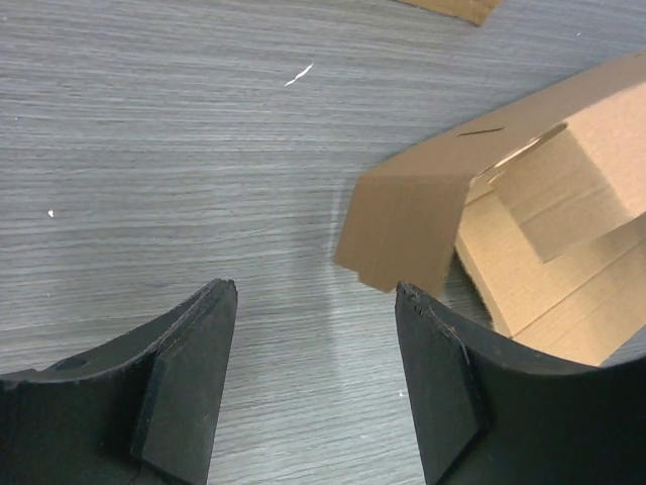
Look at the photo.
I'd like to know which is nearer the camera: the spot at (220, 86) or the spot at (534, 192). the spot at (534, 192)
Tell me the distance from the camera to the spot at (631, 122). [millimeters] about 173 mm
Range to the spot at (244, 219) (millimeters)? about 220 mm
Which sits in front relative to the camera, the spot at (401, 230) or the spot at (378, 442)? the spot at (401, 230)
how far apart the spot at (48, 135) and the spot at (378, 442)
[millimeters] about 237 mm
From where this photo was taken, how far away is the spot at (48, 135) (millimeters)? about 198 mm
